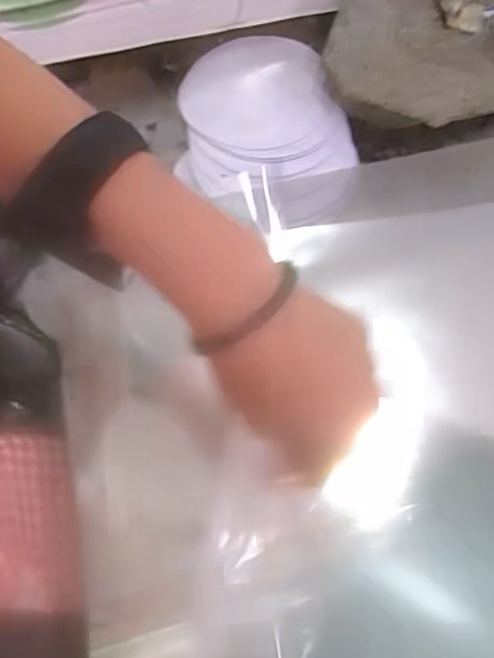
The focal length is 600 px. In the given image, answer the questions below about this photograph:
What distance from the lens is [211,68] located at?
476mm

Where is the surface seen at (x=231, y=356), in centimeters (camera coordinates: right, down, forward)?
(-0.6, 1.1, 24.8)

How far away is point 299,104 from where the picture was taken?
0.451 metres

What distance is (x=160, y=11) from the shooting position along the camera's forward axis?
45.6 centimetres

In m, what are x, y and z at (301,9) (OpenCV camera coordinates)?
(0.044, -0.258, 0.465)

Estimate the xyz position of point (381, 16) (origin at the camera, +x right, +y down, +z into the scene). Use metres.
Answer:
(0.102, -0.235, 0.435)

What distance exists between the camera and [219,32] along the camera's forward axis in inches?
18.78

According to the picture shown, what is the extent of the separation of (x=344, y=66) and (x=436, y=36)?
0.251 feet

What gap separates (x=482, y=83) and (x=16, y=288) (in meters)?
0.713

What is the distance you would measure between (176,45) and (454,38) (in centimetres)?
21.8

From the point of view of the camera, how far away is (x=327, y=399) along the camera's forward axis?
258mm

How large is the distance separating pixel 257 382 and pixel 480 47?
34.9cm

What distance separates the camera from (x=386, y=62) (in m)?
0.431

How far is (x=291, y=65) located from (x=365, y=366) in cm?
30.8

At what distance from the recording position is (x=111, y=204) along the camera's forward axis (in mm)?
231

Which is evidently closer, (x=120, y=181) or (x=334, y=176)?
(x=120, y=181)

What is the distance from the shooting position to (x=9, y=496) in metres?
0.352

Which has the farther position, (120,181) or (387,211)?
(387,211)

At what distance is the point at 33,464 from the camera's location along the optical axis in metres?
0.378

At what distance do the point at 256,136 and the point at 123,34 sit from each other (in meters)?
0.138

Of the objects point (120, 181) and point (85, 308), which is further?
point (85, 308)

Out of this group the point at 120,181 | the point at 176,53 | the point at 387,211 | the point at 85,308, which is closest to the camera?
the point at 120,181

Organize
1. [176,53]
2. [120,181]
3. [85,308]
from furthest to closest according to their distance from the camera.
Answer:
1. [85,308]
2. [176,53]
3. [120,181]
